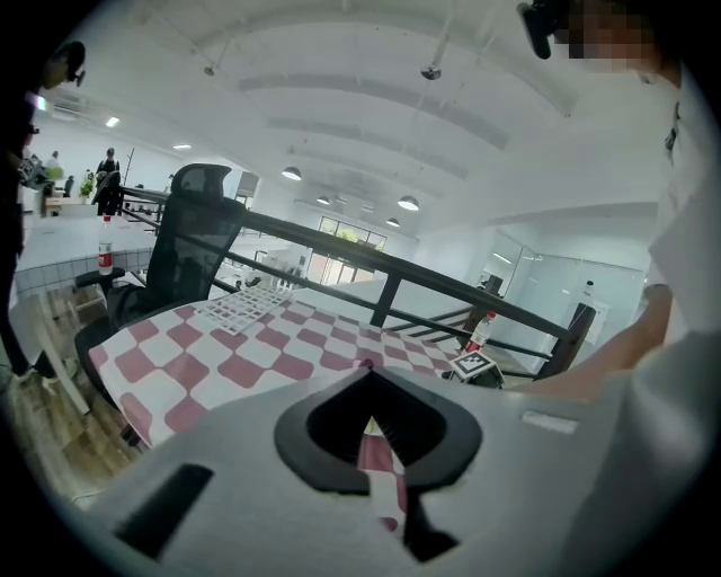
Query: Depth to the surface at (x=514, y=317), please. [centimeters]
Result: 74.4 centimeters
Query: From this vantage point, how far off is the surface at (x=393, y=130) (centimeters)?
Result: 281.8 centimeters
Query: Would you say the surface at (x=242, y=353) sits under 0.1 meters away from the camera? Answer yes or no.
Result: No
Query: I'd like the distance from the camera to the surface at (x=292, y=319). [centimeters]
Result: 54.6 centimeters
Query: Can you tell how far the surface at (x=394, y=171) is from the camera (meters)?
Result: 3.909 meters
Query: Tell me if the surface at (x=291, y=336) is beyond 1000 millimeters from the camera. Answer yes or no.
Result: No
